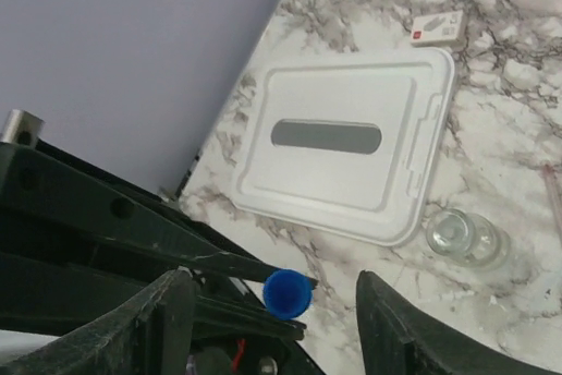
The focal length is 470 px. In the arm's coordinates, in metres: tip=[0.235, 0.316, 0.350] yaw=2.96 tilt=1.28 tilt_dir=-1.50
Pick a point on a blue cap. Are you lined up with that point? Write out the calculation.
Blue cap: pixel (285, 291)
Where the gripper would land if lowered vertically: (541, 333)
Offset right in the picture ≈ 0.016 m (measured parallel to the ground, though from here the point appears left of the landing spot)
Offset up in the picture ≈ -0.007 m (measured parallel to the ground, though from here the point appears above the landing spot)
Picture right, in the arm's axes = (cos(yaw), sin(yaw)) = (cos(2.96), sin(2.96)) = (-0.984, 0.181)
Picture up, in the arm's axes = (-sin(yaw), cos(yaw)) = (-0.181, -0.984)
Move = offset right × picture right + offset up × picture up = 0.016 × (-0.984, 0.181) + (-0.007) × (-0.181, -0.984) = (-0.014, 0.010) m
New position = tip + move = (0.235, 0.316) + (-0.014, 0.010) = (0.221, 0.326) m
Length of the move = √((-0.014)² + 0.010²) = 0.017 m
Lined up (within 0.02 m)? 0.017 < 0.02, so yes
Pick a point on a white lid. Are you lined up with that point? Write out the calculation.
White lid: pixel (346, 120)
Where the gripper would land if lowered vertically: (541, 333)
Offset right in the picture ≈ -0.167 m
Offset up in the picture ≈ 0.251 m
Picture right, in the arm's axes = (cos(yaw), sin(yaw)) = (cos(2.96), sin(2.96)) = (-0.984, 0.181)
Picture up, in the arm's axes = (-sin(yaw), cos(yaw)) = (-0.181, -0.984)
Move = offset right × picture right + offset up × picture up = -0.167 × (-0.984, 0.181) + 0.251 × (-0.181, -0.984) = (0.119, -0.277) m
New position = tip + move = (0.235, 0.316) + (0.119, -0.277) = (0.354, 0.039) m
Length of the move = √(0.119² + (-0.277)²) = 0.301 m
Lined up (within 0.02 m)? 0.301 ≥ 0.02, so no
